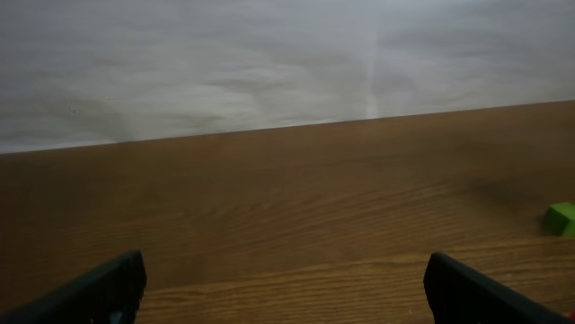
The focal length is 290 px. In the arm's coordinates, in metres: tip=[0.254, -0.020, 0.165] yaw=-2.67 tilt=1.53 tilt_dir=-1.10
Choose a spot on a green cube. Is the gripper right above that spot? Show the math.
Green cube: pixel (561, 217)
Spot straight below the gripper: below the picture
Error right in the picture ≈ 0.295 m
Error up in the picture ≈ 0.210 m
Picture right, in the arm's axes = (cos(yaw), sin(yaw)) = (cos(-2.67), sin(-2.67)) = (-0.891, -0.454)
Picture up, in the arm's axes = (-sin(yaw), cos(yaw)) = (0.454, -0.891)
Move = error right × picture right + error up × picture up = 0.295 × (-0.891, -0.454) + 0.210 × (0.454, -0.891) = (-0.168, -0.321) m
New position = tip + move = (0.254, -0.020) + (-0.168, -0.321) = (0.086, -0.341) m
Length of the move = √((-0.168)² + (-0.321)²) = 0.362 m
Lined up (within 0.02 m)? 0.362 ≥ 0.02, so no
